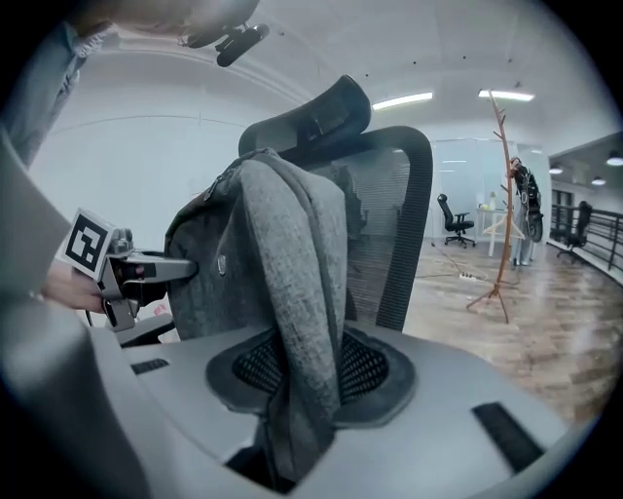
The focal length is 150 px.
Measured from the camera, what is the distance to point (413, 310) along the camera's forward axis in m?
0.948

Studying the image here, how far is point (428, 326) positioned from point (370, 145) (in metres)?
1.107

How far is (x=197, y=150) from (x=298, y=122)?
1643 mm

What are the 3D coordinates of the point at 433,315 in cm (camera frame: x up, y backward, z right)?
(-48.2, -83.7, 88.9)

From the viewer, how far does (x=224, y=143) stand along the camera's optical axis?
1.375 metres

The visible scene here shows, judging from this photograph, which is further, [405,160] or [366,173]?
[366,173]

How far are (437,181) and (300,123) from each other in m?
3.779

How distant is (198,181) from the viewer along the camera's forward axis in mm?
1080

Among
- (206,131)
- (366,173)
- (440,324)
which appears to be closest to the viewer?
(366,173)

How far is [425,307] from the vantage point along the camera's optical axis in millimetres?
937

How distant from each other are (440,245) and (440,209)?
0.945 metres

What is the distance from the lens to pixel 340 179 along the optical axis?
279mm

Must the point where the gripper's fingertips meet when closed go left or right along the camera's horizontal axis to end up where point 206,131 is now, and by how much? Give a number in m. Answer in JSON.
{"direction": "left", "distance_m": 1.165}

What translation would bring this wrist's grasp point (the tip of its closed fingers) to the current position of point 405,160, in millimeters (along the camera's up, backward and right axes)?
(206, -100, 170)

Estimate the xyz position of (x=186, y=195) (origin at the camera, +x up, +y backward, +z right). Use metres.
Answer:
(0.535, -1.169, -1.248)

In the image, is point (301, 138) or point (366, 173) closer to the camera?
point (366, 173)

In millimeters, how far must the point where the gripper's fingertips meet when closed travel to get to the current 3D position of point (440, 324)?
1178

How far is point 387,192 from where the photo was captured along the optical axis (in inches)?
9.27

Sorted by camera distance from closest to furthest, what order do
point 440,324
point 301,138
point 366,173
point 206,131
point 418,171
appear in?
point 418,171, point 366,173, point 301,138, point 440,324, point 206,131

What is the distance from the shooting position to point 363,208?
26.2 centimetres

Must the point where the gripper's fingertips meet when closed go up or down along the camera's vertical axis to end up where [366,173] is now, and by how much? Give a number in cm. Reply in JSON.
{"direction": "up", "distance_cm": 19.5}

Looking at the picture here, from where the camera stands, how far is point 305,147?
30.1 centimetres

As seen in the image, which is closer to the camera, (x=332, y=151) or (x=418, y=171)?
(x=418, y=171)

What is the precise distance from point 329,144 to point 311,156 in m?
0.049

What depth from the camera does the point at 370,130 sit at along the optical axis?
8.99 inches

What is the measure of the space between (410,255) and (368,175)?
163 mm

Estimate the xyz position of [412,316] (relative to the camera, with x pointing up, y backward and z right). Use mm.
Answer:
(-489, -896, 733)
